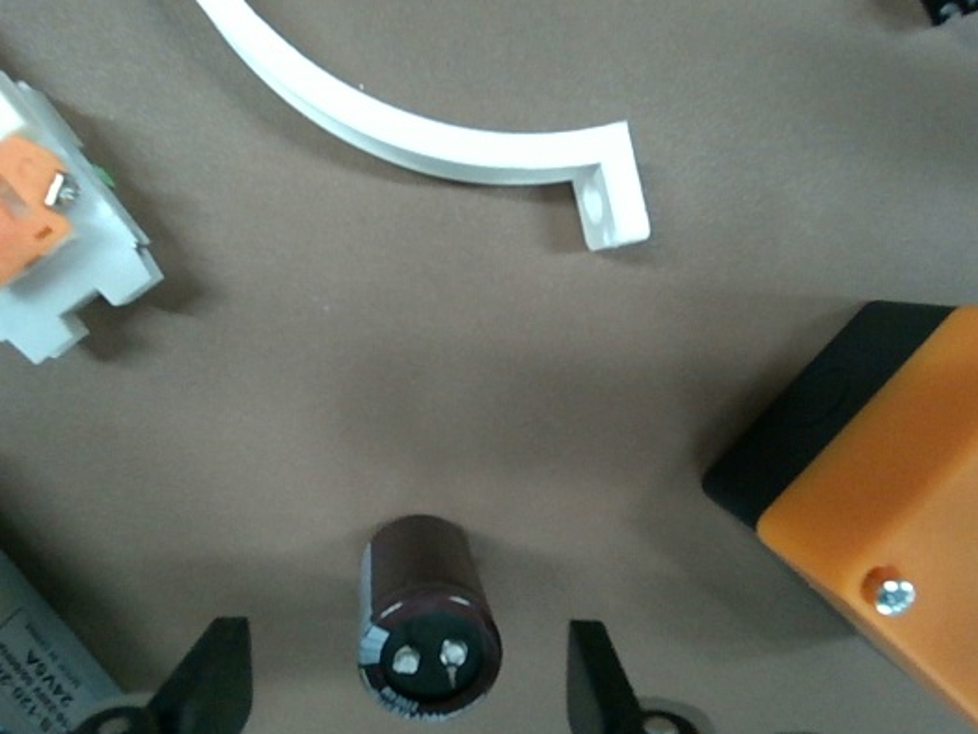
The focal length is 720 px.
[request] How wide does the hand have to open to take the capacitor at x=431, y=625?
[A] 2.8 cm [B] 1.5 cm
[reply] [A]
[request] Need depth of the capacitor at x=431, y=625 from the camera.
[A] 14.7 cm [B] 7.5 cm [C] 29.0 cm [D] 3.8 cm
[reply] [A]
